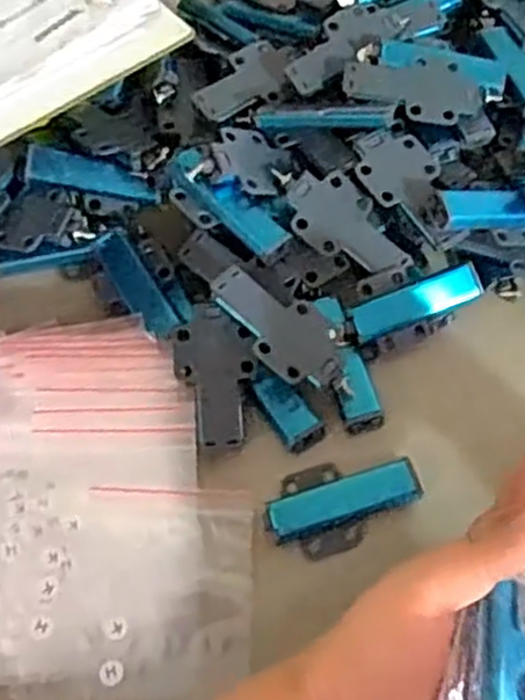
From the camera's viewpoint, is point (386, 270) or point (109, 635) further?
point (386, 270)

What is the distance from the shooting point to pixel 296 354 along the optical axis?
39.7 centimetres

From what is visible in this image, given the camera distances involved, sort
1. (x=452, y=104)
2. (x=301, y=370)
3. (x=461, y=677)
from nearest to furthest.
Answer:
1. (x=461, y=677)
2. (x=301, y=370)
3. (x=452, y=104)

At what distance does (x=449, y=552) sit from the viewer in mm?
274

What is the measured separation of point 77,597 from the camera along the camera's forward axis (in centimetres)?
36.2

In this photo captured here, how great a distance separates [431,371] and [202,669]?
0.614ft

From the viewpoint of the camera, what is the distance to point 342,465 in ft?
1.305

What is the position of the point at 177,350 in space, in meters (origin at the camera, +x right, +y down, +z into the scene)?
(-0.043, 0.000, 0.407)

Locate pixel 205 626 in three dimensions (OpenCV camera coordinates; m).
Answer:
(-0.025, 0.125, 0.363)

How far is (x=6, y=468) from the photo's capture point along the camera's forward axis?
0.386 m

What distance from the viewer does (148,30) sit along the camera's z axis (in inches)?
14.60

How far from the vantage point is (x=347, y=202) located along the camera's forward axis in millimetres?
426

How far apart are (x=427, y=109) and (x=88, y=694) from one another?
34.1 cm

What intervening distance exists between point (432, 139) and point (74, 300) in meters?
0.222

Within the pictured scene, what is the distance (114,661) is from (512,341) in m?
0.260

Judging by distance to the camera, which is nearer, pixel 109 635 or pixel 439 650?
pixel 439 650

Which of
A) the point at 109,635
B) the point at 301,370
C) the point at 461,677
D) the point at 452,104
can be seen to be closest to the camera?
the point at 461,677

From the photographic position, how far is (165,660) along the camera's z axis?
35.8 centimetres

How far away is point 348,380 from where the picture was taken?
1.319ft

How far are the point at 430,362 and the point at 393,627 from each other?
0.177 m

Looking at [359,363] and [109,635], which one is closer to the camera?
[109,635]

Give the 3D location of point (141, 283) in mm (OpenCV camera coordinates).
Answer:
(-65, -36, 428)

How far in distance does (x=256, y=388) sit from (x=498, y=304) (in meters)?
0.151
